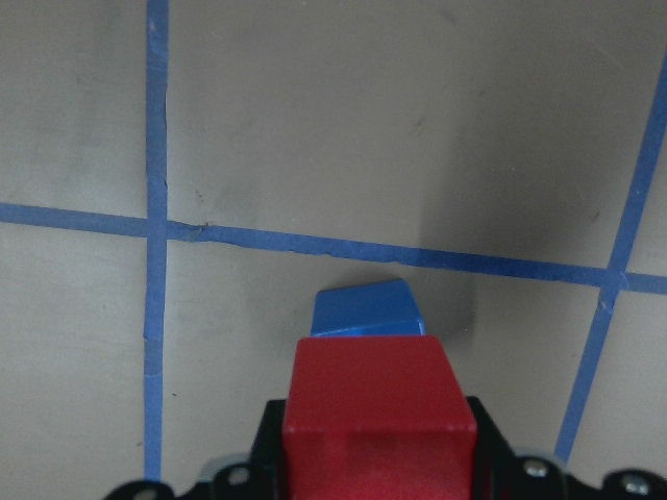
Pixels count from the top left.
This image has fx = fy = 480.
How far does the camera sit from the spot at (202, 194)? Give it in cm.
23.9cm from the camera.
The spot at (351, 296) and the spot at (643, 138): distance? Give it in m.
The distance is about 0.159m.
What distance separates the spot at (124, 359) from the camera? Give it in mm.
265mm, roughly.
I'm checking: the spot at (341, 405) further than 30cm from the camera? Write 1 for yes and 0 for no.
0
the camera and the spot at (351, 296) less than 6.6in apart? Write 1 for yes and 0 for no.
0
